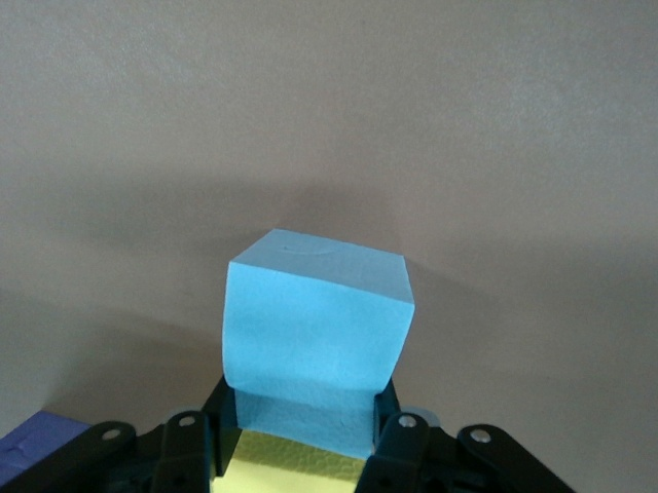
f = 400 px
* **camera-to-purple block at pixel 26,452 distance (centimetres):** 19.6
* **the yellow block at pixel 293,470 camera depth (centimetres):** 14.3
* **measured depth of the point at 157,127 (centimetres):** 17.6
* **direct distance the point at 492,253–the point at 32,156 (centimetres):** 21.7
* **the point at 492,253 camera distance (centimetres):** 17.3
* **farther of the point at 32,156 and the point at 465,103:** point at 32,156
